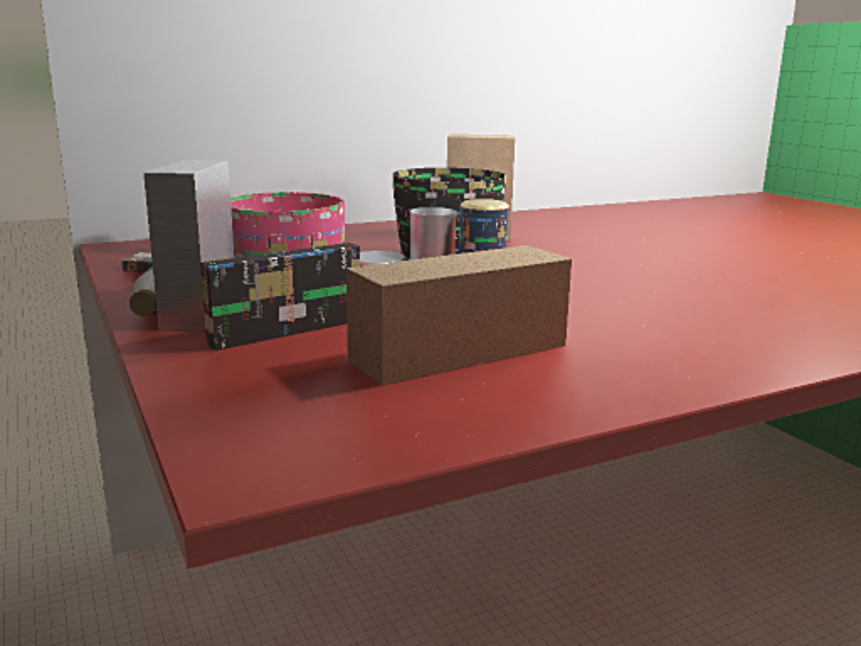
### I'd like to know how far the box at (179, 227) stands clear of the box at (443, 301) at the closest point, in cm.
19.7 cm

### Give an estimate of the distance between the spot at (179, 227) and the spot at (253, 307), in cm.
12.4 cm

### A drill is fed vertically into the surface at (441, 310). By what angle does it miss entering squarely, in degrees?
90°

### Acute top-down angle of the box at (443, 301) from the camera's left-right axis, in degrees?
32°

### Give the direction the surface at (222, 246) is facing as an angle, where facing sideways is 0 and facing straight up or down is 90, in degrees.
0°

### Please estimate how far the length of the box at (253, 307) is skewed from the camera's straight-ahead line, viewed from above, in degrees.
53°

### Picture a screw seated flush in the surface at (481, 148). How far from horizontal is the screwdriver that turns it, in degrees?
0°

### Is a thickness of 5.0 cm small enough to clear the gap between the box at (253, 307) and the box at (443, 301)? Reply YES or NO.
YES

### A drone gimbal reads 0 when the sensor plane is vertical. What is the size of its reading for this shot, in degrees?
18°

